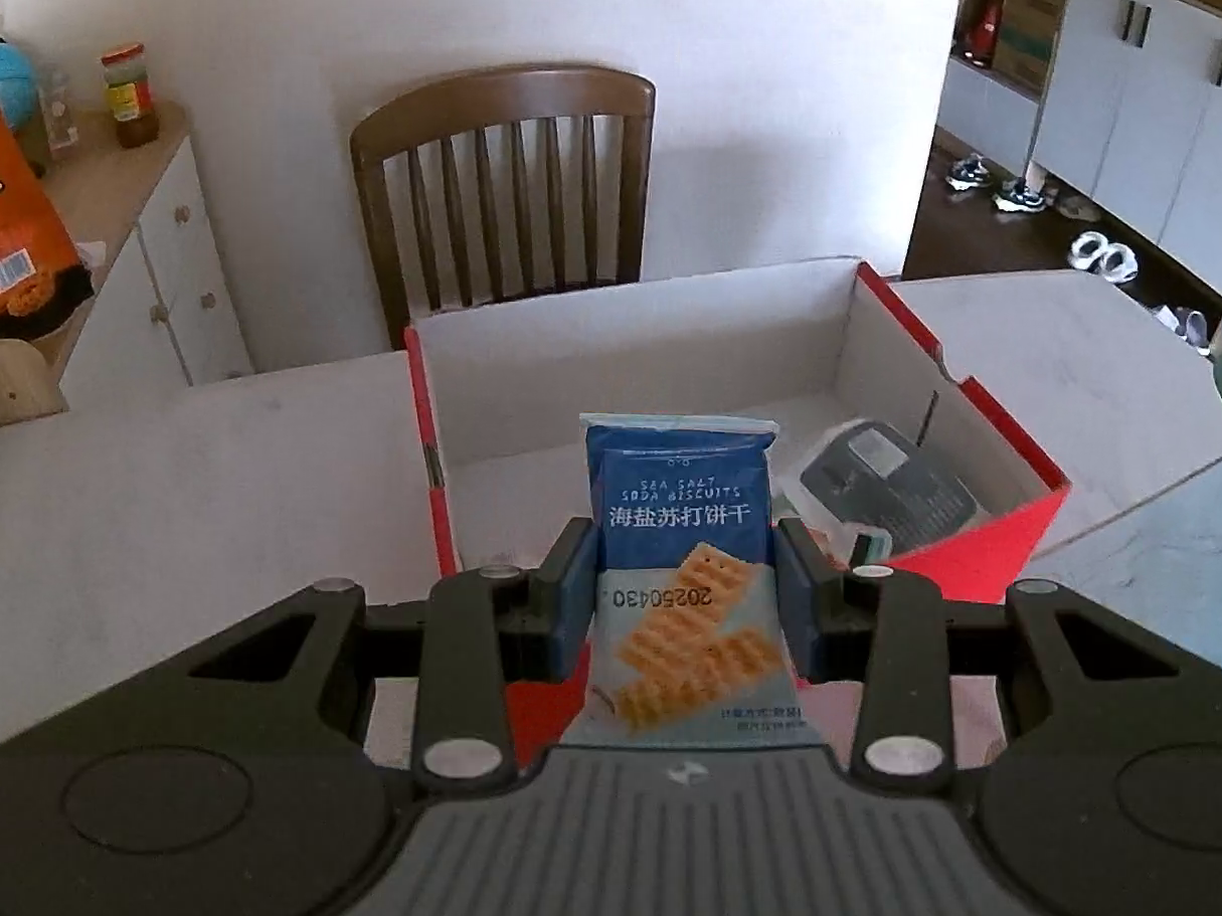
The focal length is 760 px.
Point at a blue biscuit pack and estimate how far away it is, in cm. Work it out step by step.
Pixel: (672, 483)
Edge pixels: (591, 492), (769, 492)
Size in the image = 769 − 591 = 178 px
Physical size ≈ 3.6 cm
Depth = focal length × physical size / size in the image = 760 × 3.6 / 178 = 15.4 cm
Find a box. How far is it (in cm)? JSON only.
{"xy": [1030, 19], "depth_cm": 236.4}
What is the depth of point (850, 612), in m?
0.101
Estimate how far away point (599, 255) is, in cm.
121.4
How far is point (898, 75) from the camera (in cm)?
126.4
